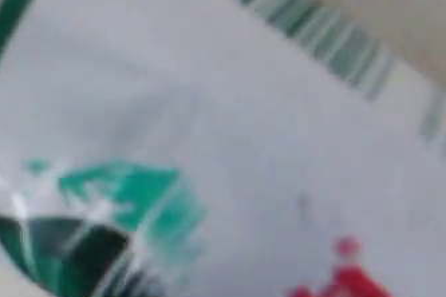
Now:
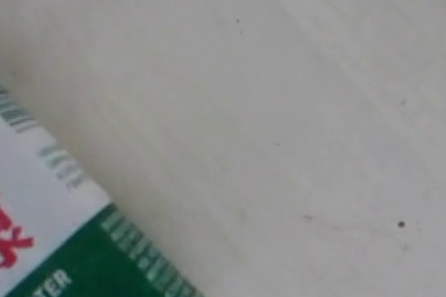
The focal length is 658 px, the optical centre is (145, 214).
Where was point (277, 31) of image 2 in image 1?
out of view
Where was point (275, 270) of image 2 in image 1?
out of view
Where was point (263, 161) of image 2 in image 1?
out of view
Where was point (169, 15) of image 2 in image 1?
out of view
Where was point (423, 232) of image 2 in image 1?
out of view
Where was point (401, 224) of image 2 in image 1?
out of view
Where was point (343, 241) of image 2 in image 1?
out of view
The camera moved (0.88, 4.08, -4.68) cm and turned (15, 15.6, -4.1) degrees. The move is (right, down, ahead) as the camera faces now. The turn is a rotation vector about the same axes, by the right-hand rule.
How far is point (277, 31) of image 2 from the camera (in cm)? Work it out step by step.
In image 1: out of view, so can't triangulate
Depth ≈ 15.1 cm
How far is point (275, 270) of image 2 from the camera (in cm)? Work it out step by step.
In image 1: out of view, so can't triangulate
Depth ≈ 15.7 cm
